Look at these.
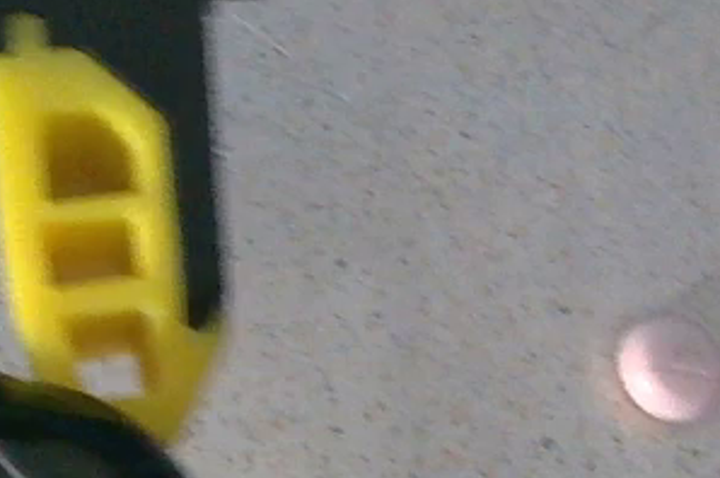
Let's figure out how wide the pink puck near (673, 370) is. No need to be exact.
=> 47 millimeters.
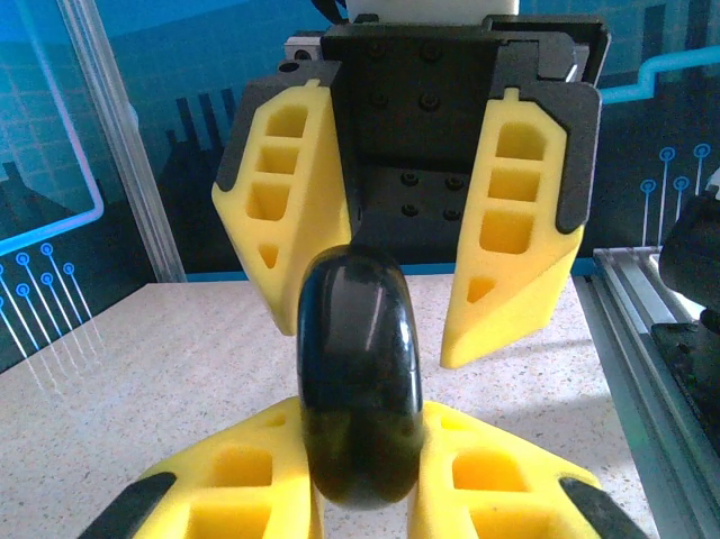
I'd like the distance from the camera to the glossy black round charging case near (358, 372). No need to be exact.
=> 62 millimeters.
